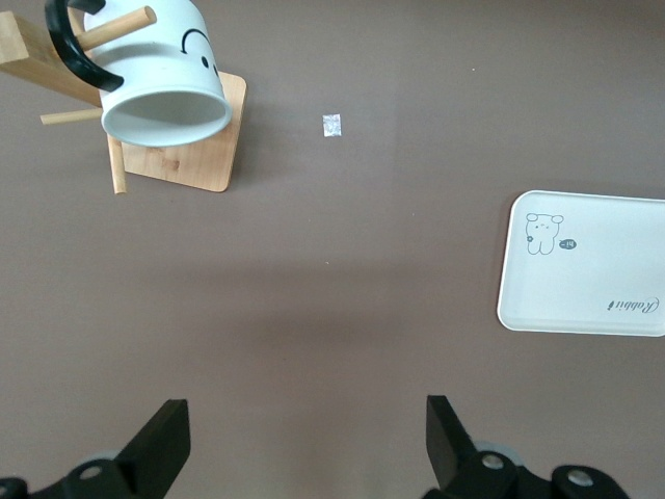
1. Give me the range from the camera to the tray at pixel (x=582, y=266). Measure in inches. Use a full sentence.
In this image, the depth of the tray at pixel (x=582, y=266) is roughly 24.8 in.
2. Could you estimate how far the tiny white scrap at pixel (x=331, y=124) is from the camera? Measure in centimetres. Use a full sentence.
From the lens, the tiny white scrap at pixel (x=331, y=124) is about 57.3 cm away.
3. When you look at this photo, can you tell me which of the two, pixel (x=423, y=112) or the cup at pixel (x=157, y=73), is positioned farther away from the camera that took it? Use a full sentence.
Between pixel (x=423, y=112) and the cup at pixel (x=157, y=73), the object deeper in the scene is pixel (x=423, y=112).
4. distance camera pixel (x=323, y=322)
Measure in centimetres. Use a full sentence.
The camera sees pixel (x=323, y=322) at a depth of 62.1 cm.
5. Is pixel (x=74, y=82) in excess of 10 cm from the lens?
Yes
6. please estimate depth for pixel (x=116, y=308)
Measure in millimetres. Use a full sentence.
The camera is separated from pixel (x=116, y=308) by 599 mm.
